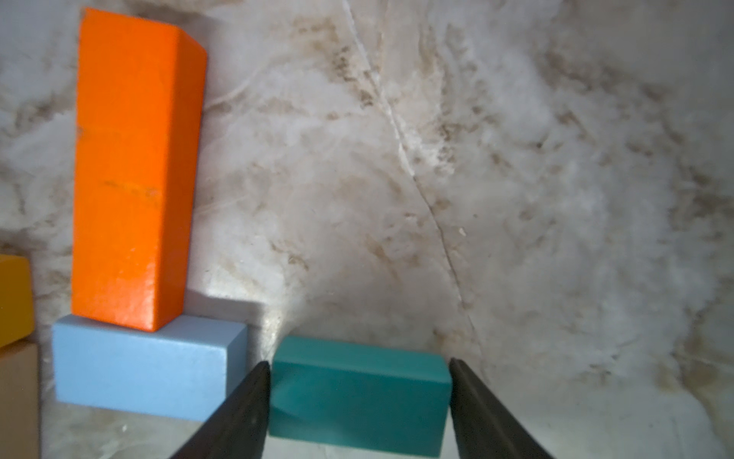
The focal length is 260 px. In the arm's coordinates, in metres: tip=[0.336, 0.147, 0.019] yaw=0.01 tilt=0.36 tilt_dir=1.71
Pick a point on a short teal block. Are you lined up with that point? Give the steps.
Short teal block: at (358, 393)
Spot straight below the gripper: (363, 374)
Error right in the image ≈ -0.001 m
Error up in the image ≈ 0.002 m
Image right, in the arm's axes = (cos(yaw), sin(yaw)) = (cos(0.01), sin(0.01)) = (1.000, 0.010)
Image up, in the arm's axes = (-sin(yaw), cos(yaw)) = (-0.010, 1.000)
Move = error right × image right + error up × image up = -0.001 × (1.000, 0.010) + 0.002 × (-0.010, 1.000) = (-0.001, 0.002) m
New position = tip + move = (0.336, 0.147) + (-0.001, 0.002) = (0.335, 0.149) m
Length of the move = √((-0.001)² + 0.002²) = 0.002 m
Lined up (within 0.02 m)? 0.002 < 0.02, so yes
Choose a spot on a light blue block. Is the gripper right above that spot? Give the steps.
Light blue block: at (143, 369)
Spot straight below the gripper: (363, 374)
Error right in the image ≈ -0.073 m
Error up in the image ≈ 0.008 m
Image right, in the arm's axes = (cos(yaw), sin(yaw)) = (cos(0.01), sin(0.01)) = (1.000, 0.010)
Image up, in the arm's axes = (-sin(yaw), cos(yaw)) = (-0.010, 1.000)
Move = error right × image right + error up × image up = -0.073 × (1.000, 0.010) + 0.008 × (-0.010, 1.000) = (-0.073, 0.007) m
New position = tip + move = (0.336, 0.147) + (-0.073, 0.007) = (0.263, 0.154) m
Length of the move = √((-0.073)² + 0.007²) = 0.073 m
Lined up (within 0.02 m)? 0.073 ≥ 0.02, so no
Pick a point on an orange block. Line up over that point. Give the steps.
Orange block: at (135, 171)
Spot straight below the gripper: (363, 374)
Error right in the image ≈ -0.069 m
Error up in the image ≈ 0.068 m
Image right, in the arm's axes = (cos(yaw), sin(yaw)) = (cos(0.01), sin(0.01)) = (1.000, 0.010)
Image up, in the arm's axes = (-sin(yaw), cos(yaw)) = (-0.010, 1.000)
Move = error right × image right + error up × image up = -0.069 × (1.000, 0.010) + 0.068 × (-0.010, 1.000) = (-0.070, 0.067) m
New position = tip + move = (0.336, 0.147) + (-0.070, 0.067) = (0.266, 0.214) m
Length of the move = √((-0.070)² + 0.067²) = 0.097 m
Already lined up (within 0.02 m)? 0.097 ≥ 0.02, so no
